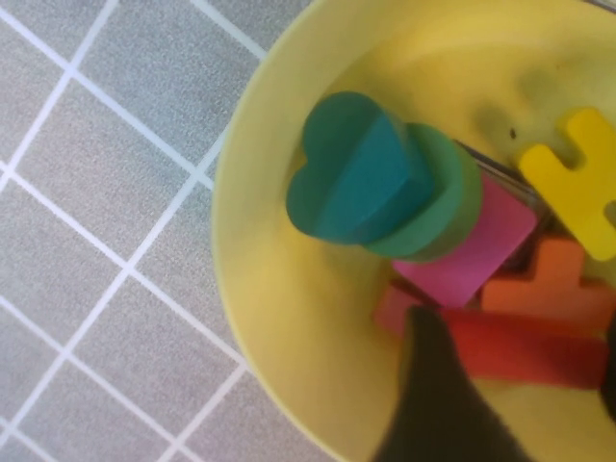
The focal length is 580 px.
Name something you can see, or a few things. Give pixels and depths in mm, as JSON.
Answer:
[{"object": "red bar", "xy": [526, 348], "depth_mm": 119}]

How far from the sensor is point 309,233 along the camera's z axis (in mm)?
144

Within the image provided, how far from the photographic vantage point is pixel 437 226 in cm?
13.6

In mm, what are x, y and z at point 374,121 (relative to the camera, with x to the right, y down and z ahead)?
(17, -27, 136)

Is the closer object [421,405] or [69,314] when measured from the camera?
[421,405]

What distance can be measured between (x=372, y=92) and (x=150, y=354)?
0.364 ft

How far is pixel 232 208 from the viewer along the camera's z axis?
5.20 inches

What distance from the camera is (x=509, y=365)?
0.394ft

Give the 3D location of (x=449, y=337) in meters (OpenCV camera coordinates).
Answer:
(0.025, 0.017, 0.099)

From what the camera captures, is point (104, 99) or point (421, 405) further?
point (104, 99)

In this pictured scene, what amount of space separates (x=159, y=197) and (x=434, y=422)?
129 millimetres

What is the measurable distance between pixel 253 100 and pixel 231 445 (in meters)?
0.124

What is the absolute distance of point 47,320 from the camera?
0.654 ft

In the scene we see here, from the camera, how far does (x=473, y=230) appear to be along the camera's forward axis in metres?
0.149

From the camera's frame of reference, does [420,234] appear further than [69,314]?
No

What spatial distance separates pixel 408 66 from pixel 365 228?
0.048 m

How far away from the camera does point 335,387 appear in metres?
0.148

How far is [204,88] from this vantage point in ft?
0.563
